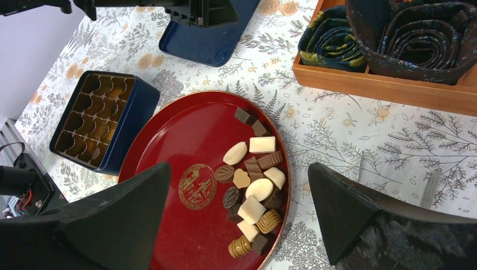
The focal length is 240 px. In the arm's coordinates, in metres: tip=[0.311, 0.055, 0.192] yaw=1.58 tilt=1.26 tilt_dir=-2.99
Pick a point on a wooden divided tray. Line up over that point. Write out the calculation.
Wooden divided tray: pixel (453, 98)
Where the gripper would land: (301, 198)
Error right in the image ≈ 0.169 m
Error up in the image ≈ 0.087 m
Image right, in the arm's axes = (cos(yaw), sin(yaw)) = (cos(1.58), sin(1.58)) = (-0.009, 1.000)
Image up, in the arm's axes = (-sin(yaw), cos(yaw)) = (-1.000, -0.009)
Move = error right · image right + error up · image up = 0.169 · (-0.009, 1.000) + 0.087 · (-1.000, -0.009) = (-0.089, 0.168) m
Goal = tip + move = (0.311, 0.055) + (-0.089, 0.168) = (0.222, 0.223) m
Length of the move = √((-0.089)² + 0.168²) = 0.190 m
Lined up to begin with (within 0.02 m)? 0.190 ≥ 0.02, so no
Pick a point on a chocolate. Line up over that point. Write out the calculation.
Chocolate: pixel (234, 193)
Where the gripper would land: (301, 198)
Error right in the image ≈ -0.087 m
Error up in the image ≈ 0.009 m
Image right, in the arm's axes = (cos(yaw), sin(yaw)) = (cos(1.58), sin(1.58)) = (-0.009, 1.000)
Image up, in the arm's axes = (-sin(yaw), cos(yaw)) = (-1.000, -0.009)
Move = error right · image right + error up · image up = -0.087 · (-0.009, 1.000) + 0.009 · (-1.000, -0.009) = (-0.008, -0.087) m
Goal = tip + move = (0.311, 0.055) + (-0.008, -0.087) = (0.303, -0.032) m
Length of the move = √((-0.008)² + (-0.087)²) = 0.087 m
Lined up to begin with (within 0.02 m)? 0.087 ≥ 0.02, so no
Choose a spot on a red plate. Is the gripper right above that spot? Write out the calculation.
Red plate: pixel (189, 134)
Where the gripper would land: (301, 198)
Error right in the image ≈ -0.177 m
Error up in the image ≈ 0.113 m
Image right, in the arm's axes = (cos(yaw), sin(yaw)) = (cos(1.58), sin(1.58)) = (-0.009, 1.000)
Image up, in the arm's axes = (-sin(yaw), cos(yaw)) = (-1.000, -0.009)
Move = error right · image right + error up · image up = -0.177 · (-0.009, 1.000) + 0.113 · (-1.000, -0.009) = (-0.111, -0.178) m
Goal = tip + move = (0.311, 0.055) + (-0.111, -0.178) = (0.200, -0.123) m
Length of the move = √((-0.111)² + (-0.178)²) = 0.210 m
Lined up (within 0.02 m)? 0.210 ≥ 0.02, so no
